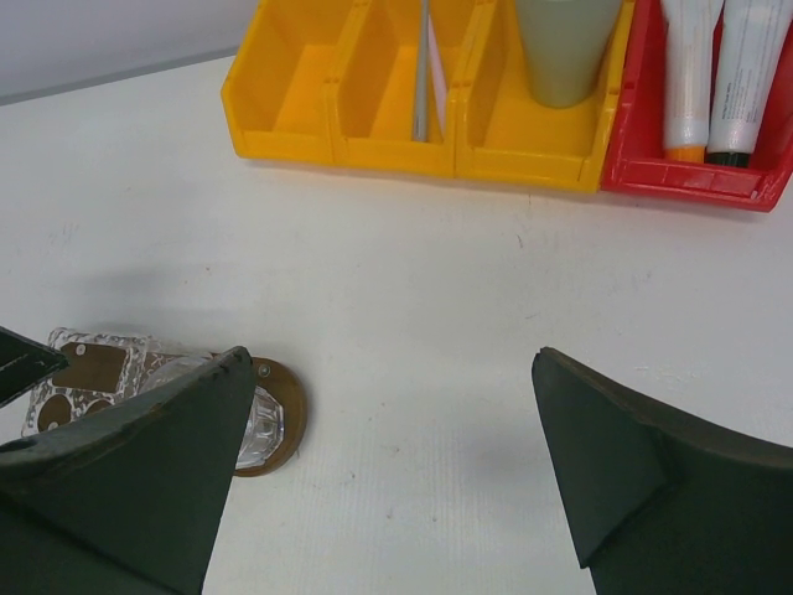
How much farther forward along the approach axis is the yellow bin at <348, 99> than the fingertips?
13.7 inches
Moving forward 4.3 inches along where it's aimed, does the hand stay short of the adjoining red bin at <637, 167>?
Yes
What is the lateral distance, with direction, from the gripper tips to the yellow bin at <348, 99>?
Left 1.8 inches
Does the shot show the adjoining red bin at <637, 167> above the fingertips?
Yes
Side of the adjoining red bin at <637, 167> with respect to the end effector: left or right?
Right
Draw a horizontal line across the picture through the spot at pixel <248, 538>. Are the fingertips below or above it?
Above
